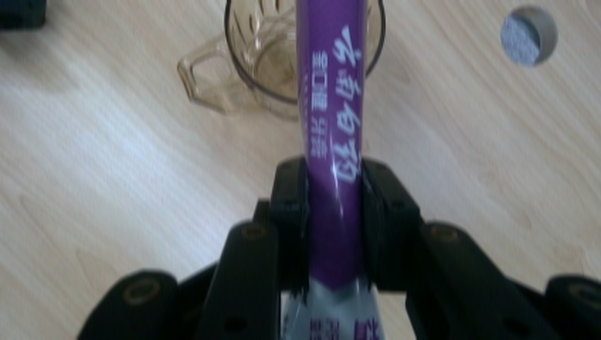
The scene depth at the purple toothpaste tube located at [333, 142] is 0.09 m.
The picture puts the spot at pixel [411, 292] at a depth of 0.08 m.
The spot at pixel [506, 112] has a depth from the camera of 0.26 m.
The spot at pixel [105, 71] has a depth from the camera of 0.24 m.
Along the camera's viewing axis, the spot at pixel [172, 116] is 0.24 m out.
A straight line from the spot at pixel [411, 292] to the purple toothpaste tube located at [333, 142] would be 0.04 m long.
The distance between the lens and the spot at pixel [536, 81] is 0.26 m.
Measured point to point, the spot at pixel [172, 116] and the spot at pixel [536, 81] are 0.30 m apart.
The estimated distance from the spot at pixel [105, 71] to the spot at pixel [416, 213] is 0.26 m.
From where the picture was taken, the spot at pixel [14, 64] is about 0.23 m away.
